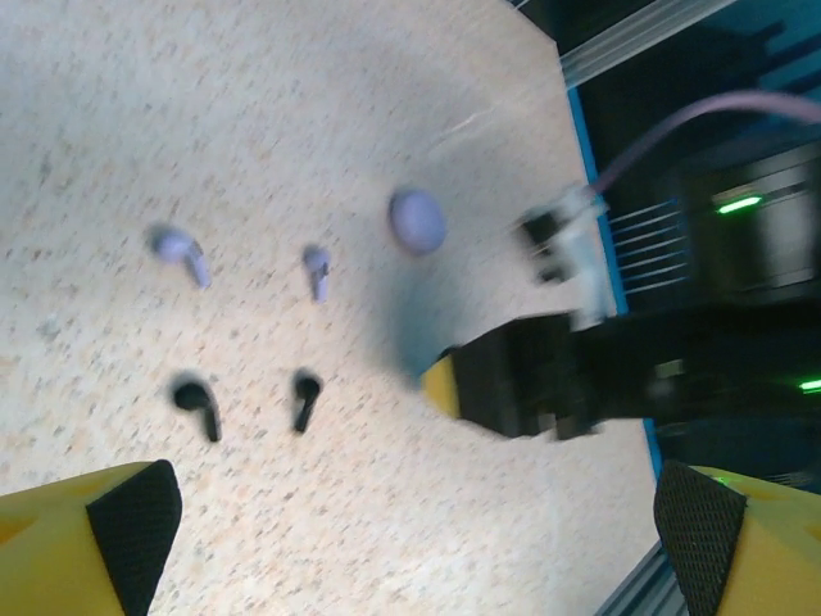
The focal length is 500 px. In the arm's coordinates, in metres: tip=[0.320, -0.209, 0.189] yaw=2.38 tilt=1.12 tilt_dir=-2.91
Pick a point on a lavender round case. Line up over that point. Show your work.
Lavender round case: pixel (417, 221)
Going straight down, the gripper lands at: (101, 495)
Gap right in the picture: about 0.162 m
Gap up in the picture: about 0.192 m
Picture right, in the arm's axes = (cos(yaw), sin(yaw)) = (cos(2.38), sin(2.38)) = (-0.724, 0.690)
Picture up, in the arm's axes = (-sin(yaw), cos(yaw)) = (-0.690, -0.724)
Move = gap right * picture right + gap up * picture up = 0.162 * (-0.724, 0.690) + 0.192 * (-0.690, -0.724) = (-0.250, -0.027) m
New position = tip + move = (0.320, -0.209) + (-0.250, -0.027) = (0.070, -0.236) m
Distance to move = sqrt((-0.250)^2 + (-0.027)^2) = 0.251 m
Lined up before moving (within 0.02 m)? 0.251 >= 0.02, so no
